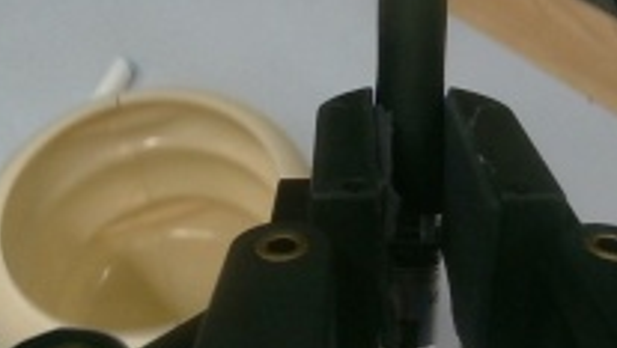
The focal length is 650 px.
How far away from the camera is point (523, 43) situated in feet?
1.30

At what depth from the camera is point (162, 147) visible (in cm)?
22.5

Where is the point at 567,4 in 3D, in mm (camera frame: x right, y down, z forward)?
(174, -114, 416)

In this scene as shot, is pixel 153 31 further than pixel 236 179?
Yes

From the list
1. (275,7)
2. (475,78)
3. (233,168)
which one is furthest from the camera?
(275,7)

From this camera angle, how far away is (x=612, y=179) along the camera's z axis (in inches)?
12.37

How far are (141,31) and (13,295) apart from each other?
224mm

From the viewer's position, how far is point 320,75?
1.147ft

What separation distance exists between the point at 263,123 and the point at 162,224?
0.212ft

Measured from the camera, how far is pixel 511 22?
0.41 meters

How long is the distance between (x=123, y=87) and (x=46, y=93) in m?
0.04

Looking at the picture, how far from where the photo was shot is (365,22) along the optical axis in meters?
0.37

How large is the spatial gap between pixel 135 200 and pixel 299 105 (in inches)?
4.88

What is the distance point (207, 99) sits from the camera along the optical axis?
0.692 ft

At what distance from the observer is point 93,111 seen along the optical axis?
0.680ft

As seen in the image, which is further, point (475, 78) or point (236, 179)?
point (475, 78)

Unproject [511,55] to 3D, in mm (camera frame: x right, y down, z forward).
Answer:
(116, -68, 361)

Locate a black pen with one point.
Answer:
(415, 25)
